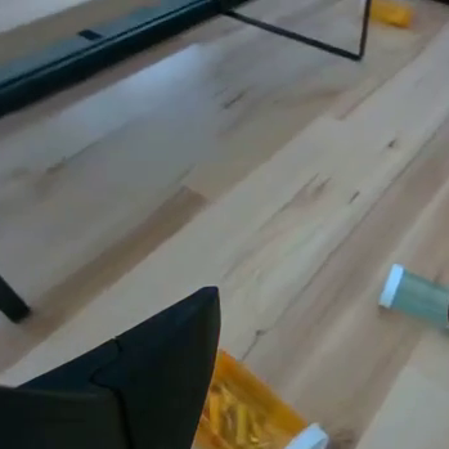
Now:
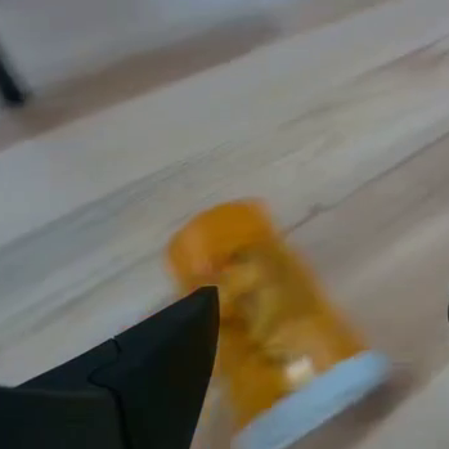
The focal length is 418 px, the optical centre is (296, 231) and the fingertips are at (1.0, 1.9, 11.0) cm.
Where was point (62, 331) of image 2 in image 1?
out of view
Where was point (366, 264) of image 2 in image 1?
[301, 364]
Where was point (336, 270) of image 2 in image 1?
[282, 377]
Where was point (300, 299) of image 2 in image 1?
[259, 407]
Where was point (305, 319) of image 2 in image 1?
[268, 423]
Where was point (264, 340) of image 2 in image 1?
[245, 442]
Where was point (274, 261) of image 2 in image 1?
[241, 385]
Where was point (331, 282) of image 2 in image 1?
[279, 386]
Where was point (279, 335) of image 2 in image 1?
[254, 436]
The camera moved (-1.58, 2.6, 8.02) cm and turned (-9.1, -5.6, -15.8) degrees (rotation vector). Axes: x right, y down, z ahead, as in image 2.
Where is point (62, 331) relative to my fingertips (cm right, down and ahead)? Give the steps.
Match in image 1: out of view, so can't triangulate
Depth by eye ≈ 14.2 cm
Right of the camera = (x - centre x) * depth / focal length = (62 - 296) * 14.2 / 418 = -7.9 cm
Down from the camera = (y - centre y) * depth / focal length = (331 - 231) * 14.2 / 418 = 3.4 cm
From the fingertips = (right, down, depth) - fingertips = (-7.9, 3.4, 14.2) - (1.0, 1.9, 11.0) = (-8.9, 1.5, 3.2) cm
Is that point where the fingertips would close? no
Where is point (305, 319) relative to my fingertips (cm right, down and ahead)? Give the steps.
Match in image 1: (268, 423)
Lens distortion: small
Corrected for the turn = (268, 423) rotated by (9.1, 5.6, 15.8) degrees = (270, 339)
Parallax in x = 270 - 305 = -35 px
Pixels from centre = 270 - 296 = -26 px
Depth = (focal length * move right - pixels from centre * move ahead) / parallax = (418 * (-1.58) - (-26) * 8.02) / (-35) = (-660.44 - (-208.52)) / (-35) = -451.92 / (-35) = 12.9 cm
Right of the camera = (x - centre x) * depth / focal length = (305 - 296) * 12.9 / 418 = 0.3 cm
Down from the camera = (y - centre y) * depth / focal length = (319 - 231) * 12.9 / 418 = 2.7 cm
From the fingertips = (right, down, depth) - fingertips = (0.3, 2.7, 12.9) - (1.0, 1.9, 11.0) = (-0.7, 0.8, 1.9) cm
Is that point where the fingertips would close? no
